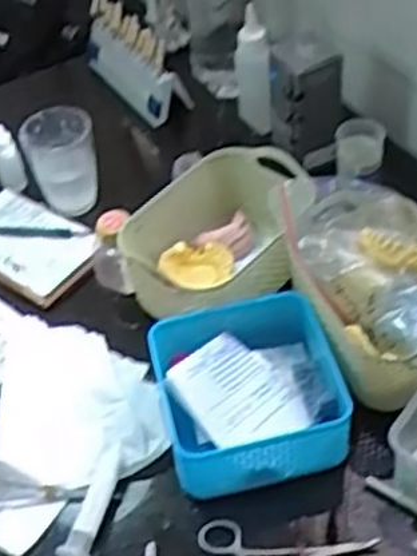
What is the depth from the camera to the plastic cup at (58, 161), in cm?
86.3
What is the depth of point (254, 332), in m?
0.626
